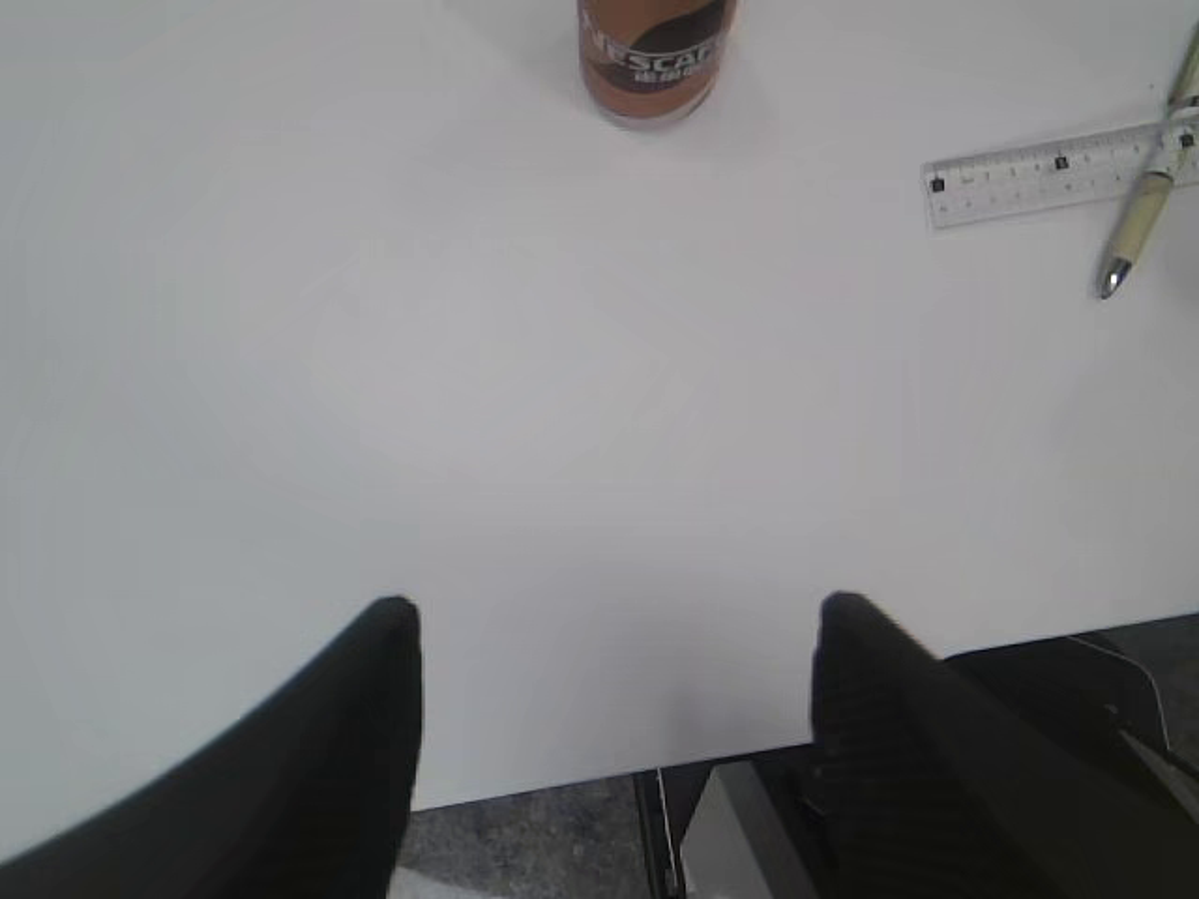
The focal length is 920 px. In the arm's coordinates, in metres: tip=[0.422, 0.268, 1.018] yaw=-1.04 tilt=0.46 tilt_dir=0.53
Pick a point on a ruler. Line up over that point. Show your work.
Ruler: pixel (1096, 167)
Where the gripper would land: (606, 554)
Error right in the image ≈ 0.202 m
Error up in the image ≈ 0.163 m
Image right, in the arm's axes = (cos(yaw), sin(yaw)) = (cos(-1.04), sin(-1.04)) = (0.506, -0.862)
Image up, in the arm's axes = (-sin(yaw), cos(yaw)) = (0.862, 0.506)
Move = error right * image right + error up * image up = 0.202 * (0.506, -0.862) + 0.163 * (0.862, 0.506) = (0.243, -0.092) m
Target = tip + move = (0.422, 0.268) + (0.243, -0.092) = (0.665, 0.176) m
Distance to move = sqrt(0.243^2 + (-0.092)^2) = 0.260 m
Lined up to begin with (within 0.02 m)? 0.260 >= 0.02, so no
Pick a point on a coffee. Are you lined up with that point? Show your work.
Coffee: pixel (651, 51)
Where the gripper would land: (606, 554)
Error right in the image ≈ 0.013 m
Error up in the image ≈ 0.179 m
Image right, in the arm's axes = (cos(yaw), sin(yaw)) = (cos(-1.04), sin(-1.04)) = (0.506, -0.862)
Image up, in the arm's axes = (-sin(yaw), cos(yaw)) = (0.862, 0.506)
Move = error right * image right + error up * image up = 0.013 * (0.506, -0.862) + 0.179 * (0.862, 0.506) = (0.161, 0.079) m
Target = tip + move = (0.422, 0.268) + (0.161, 0.079) = (0.583, 0.347) m
Distance to move = sqrt(0.161^2 + 0.079^2) = 0.179 m
Lined up (within 0.02 m)? 0.179 >= 0.02, so no
